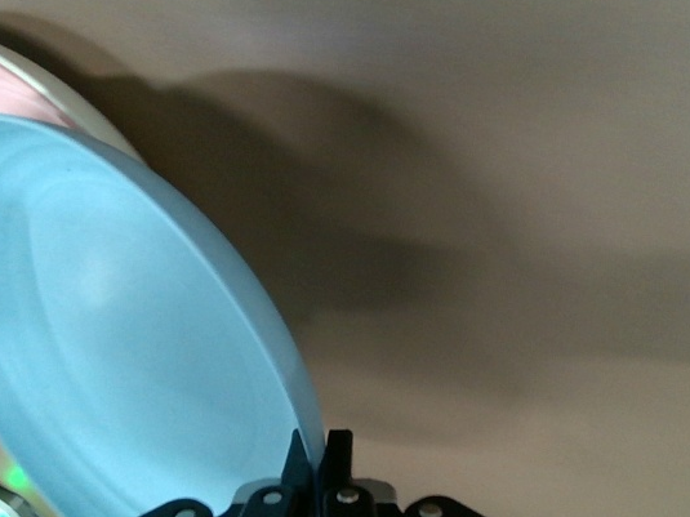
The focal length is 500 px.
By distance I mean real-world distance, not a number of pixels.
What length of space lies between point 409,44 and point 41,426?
8.50 inches

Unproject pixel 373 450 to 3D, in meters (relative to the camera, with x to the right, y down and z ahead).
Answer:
(0.017, 0.111, 0.285)

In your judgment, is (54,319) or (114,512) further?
(114,512)

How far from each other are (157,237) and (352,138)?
2.92 inches

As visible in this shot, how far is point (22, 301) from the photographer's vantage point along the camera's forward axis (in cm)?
19.4

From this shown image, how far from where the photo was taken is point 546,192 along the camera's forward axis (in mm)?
160

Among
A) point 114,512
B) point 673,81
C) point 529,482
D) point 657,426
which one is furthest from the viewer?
point 529,482

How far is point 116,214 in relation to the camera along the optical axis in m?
0.152

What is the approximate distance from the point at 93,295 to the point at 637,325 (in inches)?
7.64

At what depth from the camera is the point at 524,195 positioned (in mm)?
164

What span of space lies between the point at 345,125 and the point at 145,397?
0.126 metres

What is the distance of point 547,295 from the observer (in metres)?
0.182

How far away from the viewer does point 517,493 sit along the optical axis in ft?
0.839

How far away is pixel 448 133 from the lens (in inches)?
6.39

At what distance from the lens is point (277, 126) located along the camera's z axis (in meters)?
0.187

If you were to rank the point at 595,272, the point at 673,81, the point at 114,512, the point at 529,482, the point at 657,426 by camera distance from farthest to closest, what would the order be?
the point at 529,482, the point at 114,512, the point at 657,426, the point at 595,272, the point at 673,81

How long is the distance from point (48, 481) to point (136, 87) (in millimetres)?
176

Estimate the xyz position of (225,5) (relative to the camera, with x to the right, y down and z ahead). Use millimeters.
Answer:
(-40, -84, 169)

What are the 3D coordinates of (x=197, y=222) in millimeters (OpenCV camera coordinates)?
(-38, -9, 129)

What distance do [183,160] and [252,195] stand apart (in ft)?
0.110

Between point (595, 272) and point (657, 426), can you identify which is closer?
point (595, 272)

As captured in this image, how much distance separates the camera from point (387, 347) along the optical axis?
23.1cm
